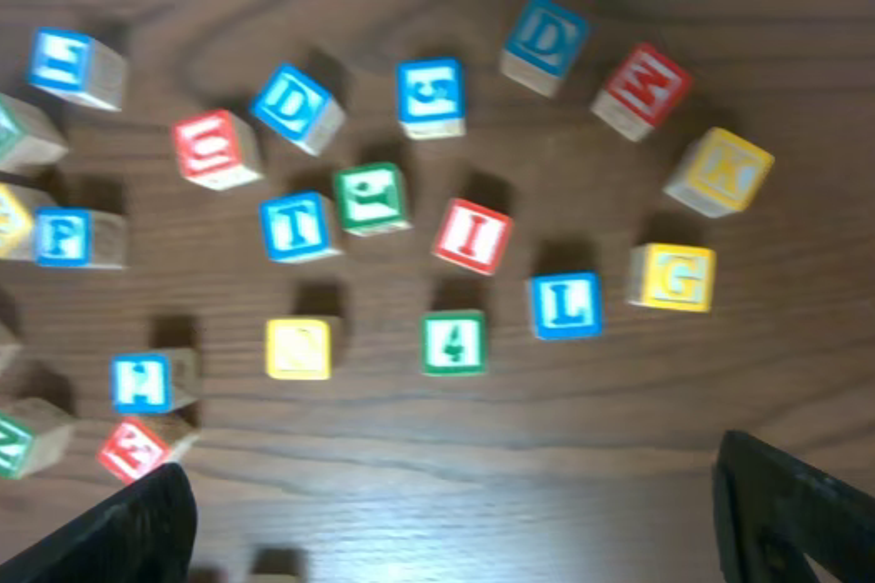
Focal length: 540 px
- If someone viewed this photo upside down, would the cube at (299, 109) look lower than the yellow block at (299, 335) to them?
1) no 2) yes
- 2
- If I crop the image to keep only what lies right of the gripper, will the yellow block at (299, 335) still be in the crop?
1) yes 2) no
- 2
